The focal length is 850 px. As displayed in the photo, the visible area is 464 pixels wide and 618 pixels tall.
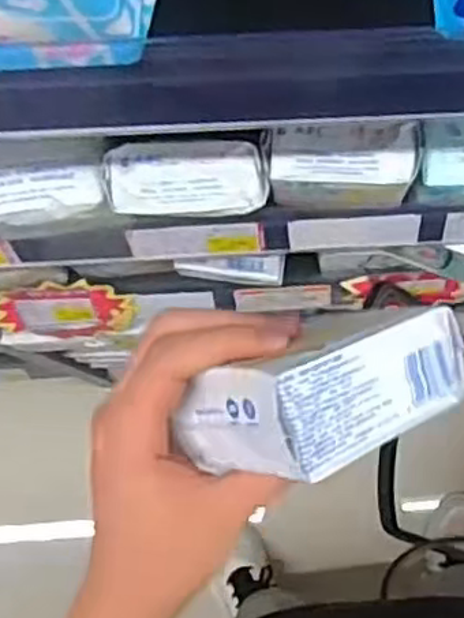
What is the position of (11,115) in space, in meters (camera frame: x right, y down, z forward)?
(-0.104, -0.094, 0.439)

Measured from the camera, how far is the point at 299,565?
1471 millimetres

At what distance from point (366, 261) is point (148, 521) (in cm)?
52.9

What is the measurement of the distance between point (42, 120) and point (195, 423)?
0.595 feet

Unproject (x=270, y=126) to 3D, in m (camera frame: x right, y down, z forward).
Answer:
(0.028, -0.119, 0.563)

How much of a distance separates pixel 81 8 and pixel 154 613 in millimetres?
249

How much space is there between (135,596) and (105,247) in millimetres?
356

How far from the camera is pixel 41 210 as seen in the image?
58.1 centimetres

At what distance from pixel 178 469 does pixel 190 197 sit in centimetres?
24.9

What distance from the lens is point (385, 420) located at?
0.333m

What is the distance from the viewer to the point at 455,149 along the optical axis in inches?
21.84

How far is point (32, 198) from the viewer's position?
578mm

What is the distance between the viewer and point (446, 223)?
66.1cm

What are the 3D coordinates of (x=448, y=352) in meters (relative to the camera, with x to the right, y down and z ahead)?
(0.092, 0.019, 0.351)

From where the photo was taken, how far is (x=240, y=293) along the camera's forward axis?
0.907 m

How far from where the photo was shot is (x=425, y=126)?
0.551 m

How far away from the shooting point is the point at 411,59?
402 mm

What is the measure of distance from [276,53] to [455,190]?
0.679 ft
